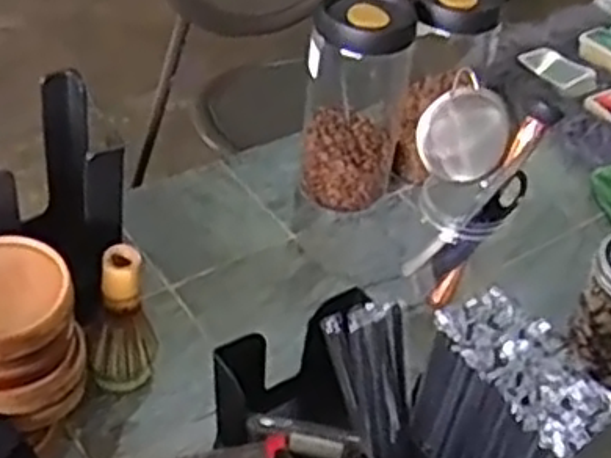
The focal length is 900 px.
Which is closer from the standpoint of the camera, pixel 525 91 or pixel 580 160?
pixel 580 160

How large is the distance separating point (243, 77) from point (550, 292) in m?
0.688

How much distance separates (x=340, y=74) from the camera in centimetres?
98.5

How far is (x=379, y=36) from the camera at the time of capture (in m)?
0.898

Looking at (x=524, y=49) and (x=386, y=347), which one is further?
(x=524, y=49)

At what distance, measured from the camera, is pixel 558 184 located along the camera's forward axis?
1.101 meters

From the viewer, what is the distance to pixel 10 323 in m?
0.652

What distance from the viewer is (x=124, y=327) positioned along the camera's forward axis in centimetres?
76.5

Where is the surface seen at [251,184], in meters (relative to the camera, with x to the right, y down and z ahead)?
(-0.062, -0.051, 1.037)

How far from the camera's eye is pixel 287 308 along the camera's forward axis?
2.984 feet

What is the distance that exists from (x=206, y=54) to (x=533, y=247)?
5.914 ft

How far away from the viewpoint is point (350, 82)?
992 millimetres

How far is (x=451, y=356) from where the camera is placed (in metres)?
0.605

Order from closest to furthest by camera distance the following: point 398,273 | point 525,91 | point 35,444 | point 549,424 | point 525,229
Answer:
point 549,424 < point 35,444 < point 398,273 < point 525,229 < point 525,91

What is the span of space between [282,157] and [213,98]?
498 mm

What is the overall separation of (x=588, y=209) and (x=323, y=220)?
32.5 centimetres

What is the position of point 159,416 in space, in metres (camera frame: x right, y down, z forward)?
(-0.126, 0.161, 0.793)

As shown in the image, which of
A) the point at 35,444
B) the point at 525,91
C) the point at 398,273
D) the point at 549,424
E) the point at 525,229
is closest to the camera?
the point at 549,424

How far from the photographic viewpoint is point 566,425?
1.822ft

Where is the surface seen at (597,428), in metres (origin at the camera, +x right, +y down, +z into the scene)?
(0.178, 0.121, 0.555)

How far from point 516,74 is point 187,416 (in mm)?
722

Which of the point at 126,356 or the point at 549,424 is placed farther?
the point at 126,356

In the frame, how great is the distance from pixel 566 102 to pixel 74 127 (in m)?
0.688
